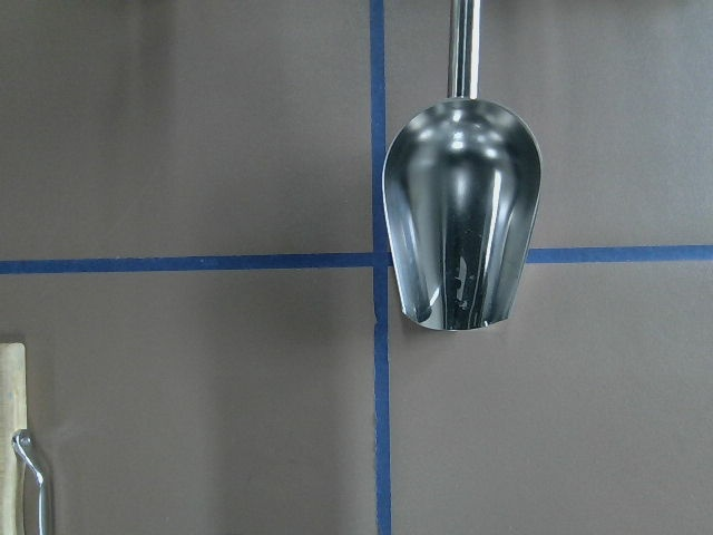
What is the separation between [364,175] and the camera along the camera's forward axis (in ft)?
1.19

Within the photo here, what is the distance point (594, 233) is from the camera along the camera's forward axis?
1.149 ft

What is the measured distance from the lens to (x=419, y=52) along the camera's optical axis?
14.32 inches

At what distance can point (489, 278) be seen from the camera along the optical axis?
1.074 feet

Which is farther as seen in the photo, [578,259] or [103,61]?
[103,61]

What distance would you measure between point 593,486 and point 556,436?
4.1 centimetres

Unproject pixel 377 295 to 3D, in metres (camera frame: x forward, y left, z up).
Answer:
(0.359, -0.013, -0.021)

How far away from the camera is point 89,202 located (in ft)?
1.23

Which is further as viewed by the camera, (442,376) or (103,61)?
(103,61)

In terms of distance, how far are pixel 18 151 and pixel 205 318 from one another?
0.622 ft

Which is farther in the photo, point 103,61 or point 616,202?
point 103,61

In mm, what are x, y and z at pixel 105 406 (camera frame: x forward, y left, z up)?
(369, 181, -101)

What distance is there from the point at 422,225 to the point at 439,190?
25mm

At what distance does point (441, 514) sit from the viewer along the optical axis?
350 millimetres

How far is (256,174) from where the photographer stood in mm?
369

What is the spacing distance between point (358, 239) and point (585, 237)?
15.5 centimetres

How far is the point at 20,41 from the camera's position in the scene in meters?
0.39

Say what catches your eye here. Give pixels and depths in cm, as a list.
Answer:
- metal scoop (461, 212): 32.3 cm
